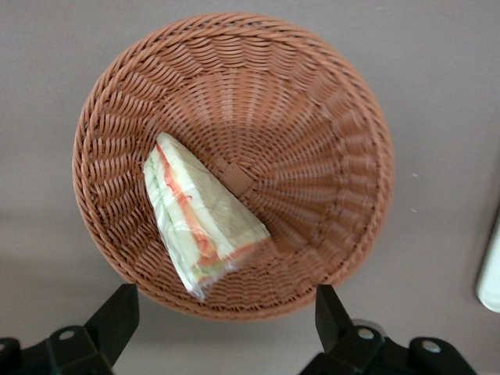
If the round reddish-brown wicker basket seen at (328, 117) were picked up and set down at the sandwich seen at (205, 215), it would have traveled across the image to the left.
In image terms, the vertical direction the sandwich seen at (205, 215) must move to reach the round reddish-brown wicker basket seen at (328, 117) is up.
